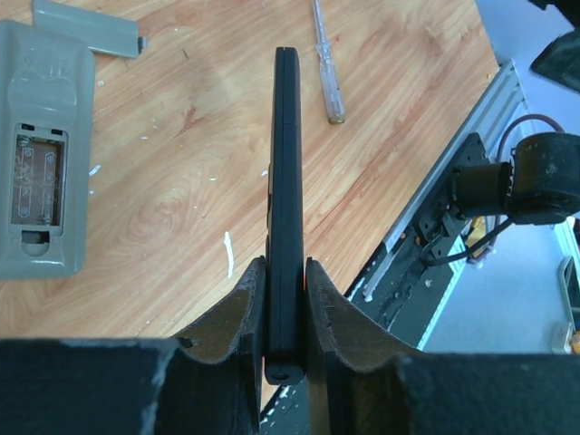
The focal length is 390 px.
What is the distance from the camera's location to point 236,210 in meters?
0.29

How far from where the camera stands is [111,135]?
0.24m

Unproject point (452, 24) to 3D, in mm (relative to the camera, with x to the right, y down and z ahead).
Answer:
(218, -259, 523)

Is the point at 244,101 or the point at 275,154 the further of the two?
the point at 244,101

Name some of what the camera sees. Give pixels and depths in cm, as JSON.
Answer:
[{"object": "flat matte-black remote control", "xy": [286, 163], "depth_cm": 15.0}]

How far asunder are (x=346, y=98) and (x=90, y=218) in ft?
0.84

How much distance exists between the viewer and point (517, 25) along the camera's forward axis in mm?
595

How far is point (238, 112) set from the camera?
30.2cm

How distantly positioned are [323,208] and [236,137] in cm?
10.5

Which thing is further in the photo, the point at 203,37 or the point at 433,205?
the point at 433,205

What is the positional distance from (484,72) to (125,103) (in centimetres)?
53.3

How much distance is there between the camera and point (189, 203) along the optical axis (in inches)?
10.71

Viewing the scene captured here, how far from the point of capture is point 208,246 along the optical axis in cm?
28.0

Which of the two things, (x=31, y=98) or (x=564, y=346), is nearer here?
(x=31, y=98)

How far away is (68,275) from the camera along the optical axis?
20.7 centimetres

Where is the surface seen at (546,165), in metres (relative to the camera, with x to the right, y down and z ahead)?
(0.251, -0.051, 0.380)

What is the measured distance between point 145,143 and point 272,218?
6.12 inches

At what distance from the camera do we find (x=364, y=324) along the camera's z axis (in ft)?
0.28
